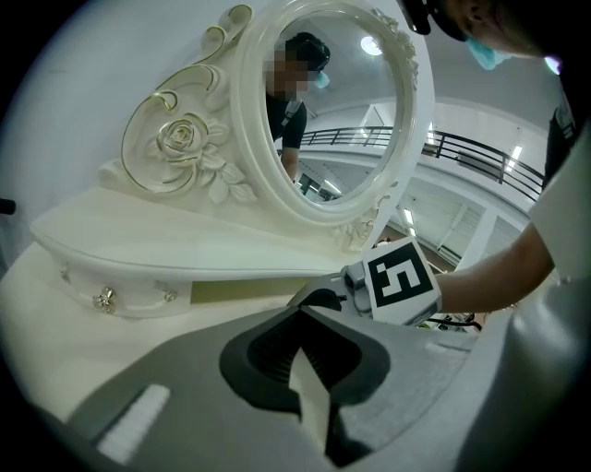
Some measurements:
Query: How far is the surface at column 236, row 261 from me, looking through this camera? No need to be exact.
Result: 14 centimeters
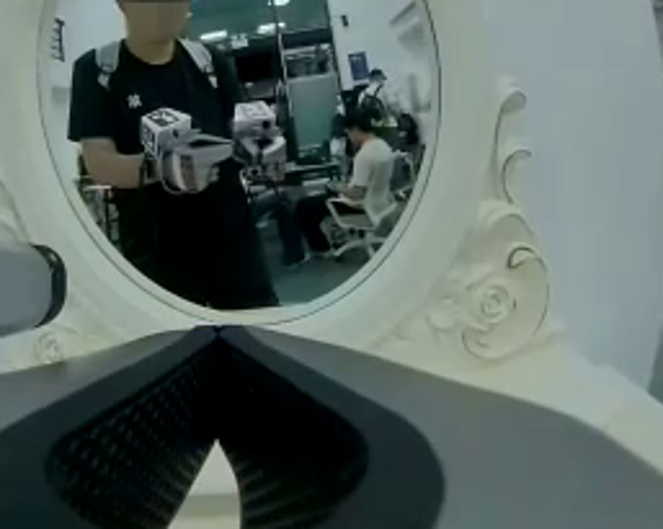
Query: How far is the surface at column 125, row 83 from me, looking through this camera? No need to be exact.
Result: 36 centimeters
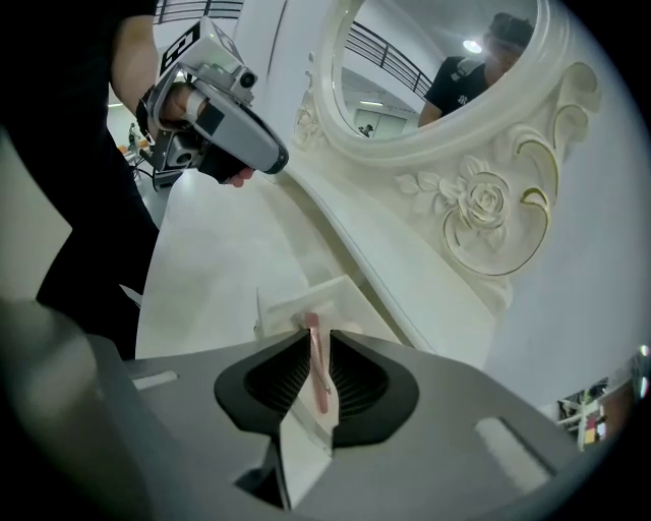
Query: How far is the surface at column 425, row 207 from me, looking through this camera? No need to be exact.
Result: 20 centimeters
